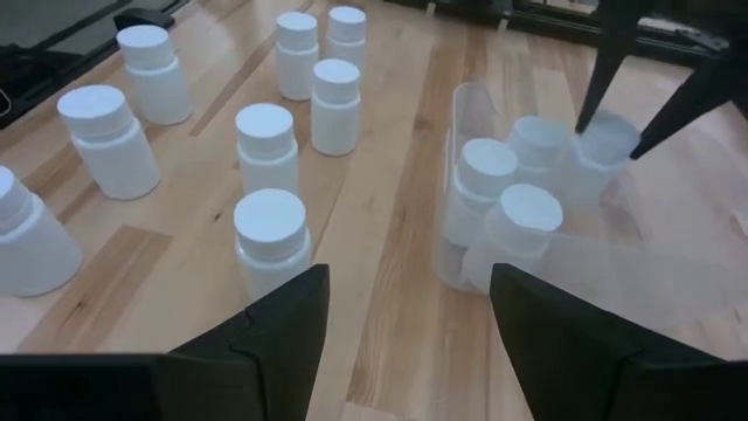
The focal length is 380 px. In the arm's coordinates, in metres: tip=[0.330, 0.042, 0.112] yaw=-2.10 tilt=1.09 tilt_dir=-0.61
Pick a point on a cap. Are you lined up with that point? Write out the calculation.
Cap: at (144, 41)
Going straight down, the gripper lands at: (357, 406)
Offset right in the image ≈ -0.177 m
Offset up in the image ≈ 0.225 m
Image right, in the arm's axes = (cos(yaw), sin(yaw)) = (cos(-2.10), sin(-2.10)) = (-0.505, -0.863)
Image up, in the arm's axes = (-sin(yaw), cos(yaw)) = (0.863, -0.505)
Move = offset right × image right + offset up × image up = -0.177 × (-0.505, -0.863) + 0.225 × (0.863, -0.505) = (0.284, 0.039) m
Goal = tip + move = (0.330, 0.042) + (0.284, 0.039) = (0.614, 0.081) m
Length of the move = √(0.284² + 0.039²) = 0.287 m
Lined up (within 0.02 m)? 0.287 ≥ 0.02, so no
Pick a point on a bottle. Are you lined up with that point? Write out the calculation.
Bottle: at (108, 136)
Going straight down, the gripper lands at: (357, 406)
Offset right in the image ≈ -0.166 m
Offset up in the image ≈ 0.132 m
Image right, in the arm's axes = (cos(yaw), sin(yaw)) = (cos(-2.10), sin(-2.10)) = (-0.505, -0.863)
Image up, in the arm's axes = (-sin(yaw), cos(yaw)) = (0.863, -0.505)
Move = offset right × image right + offset up × image up = -0.166 × (-0.505, -0.863) + 0.132 × (0.863, -0.505) = (0.198, 0.077) m
Goal = tip + move = (0.330, 0.042) + (0.198, 0.077) = (0.528, 0.119) m
Length of the move = √(0.198² + 0.077²) = 0.212 m
Lined up (within 0.02 m)? 0.212 ≥ 0.02, so no
